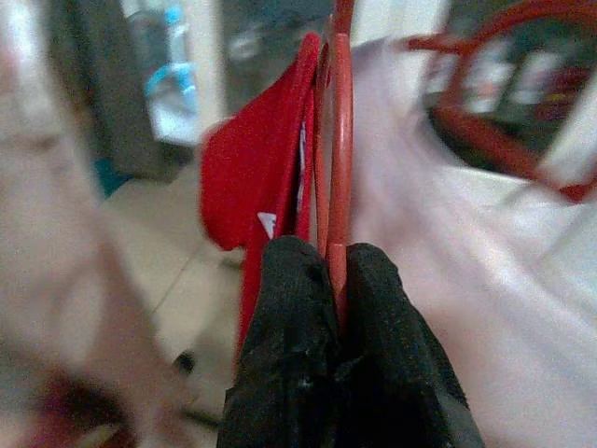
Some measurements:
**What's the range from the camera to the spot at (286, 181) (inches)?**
5.8 in or so.

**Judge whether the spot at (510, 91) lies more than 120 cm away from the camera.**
No

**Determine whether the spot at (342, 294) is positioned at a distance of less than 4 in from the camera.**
Yes

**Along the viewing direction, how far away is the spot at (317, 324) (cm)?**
6.4 cm, roughly.

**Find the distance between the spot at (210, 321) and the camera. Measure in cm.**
Somewhere near 95.3 cm.

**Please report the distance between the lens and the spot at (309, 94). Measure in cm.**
Its depth is about 14.0 cm.

